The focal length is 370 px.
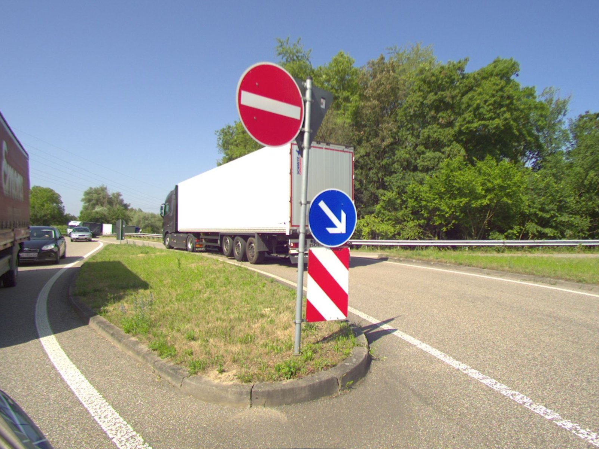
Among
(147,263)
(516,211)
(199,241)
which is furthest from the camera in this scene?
(516,211)

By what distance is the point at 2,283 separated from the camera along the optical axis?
29.6 ft

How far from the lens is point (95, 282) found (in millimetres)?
9043

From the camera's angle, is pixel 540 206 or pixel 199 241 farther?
pixel 540 206

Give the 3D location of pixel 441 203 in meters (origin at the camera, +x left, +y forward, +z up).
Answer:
(-10.25, 26.64, 1.48)

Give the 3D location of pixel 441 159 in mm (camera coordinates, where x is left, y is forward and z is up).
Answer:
(-12351, 32263, 5513)

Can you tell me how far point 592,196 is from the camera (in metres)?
26.4

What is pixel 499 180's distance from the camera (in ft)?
83.7

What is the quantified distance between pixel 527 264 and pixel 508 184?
55.0 ft

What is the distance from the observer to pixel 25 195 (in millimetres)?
10851

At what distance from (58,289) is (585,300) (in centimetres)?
1135

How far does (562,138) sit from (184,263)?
4666 centimetres

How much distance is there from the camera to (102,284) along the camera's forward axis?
8.90 metres

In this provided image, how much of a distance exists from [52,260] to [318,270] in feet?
33.4

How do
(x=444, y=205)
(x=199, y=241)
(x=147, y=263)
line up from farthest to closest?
(x=444, y=205), (x=199, y=241), (x=147, y=263)

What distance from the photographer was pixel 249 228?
13846 millimetres

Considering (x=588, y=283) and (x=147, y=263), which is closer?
(x=588, y=283)

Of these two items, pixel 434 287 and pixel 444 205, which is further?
pixel 444 205

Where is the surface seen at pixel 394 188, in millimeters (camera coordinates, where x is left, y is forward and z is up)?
(-8801, 34541, 3283)

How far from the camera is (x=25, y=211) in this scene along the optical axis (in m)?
10.7

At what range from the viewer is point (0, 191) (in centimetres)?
701

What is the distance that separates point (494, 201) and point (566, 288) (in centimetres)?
2053

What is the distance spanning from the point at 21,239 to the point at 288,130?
9517 millimetres
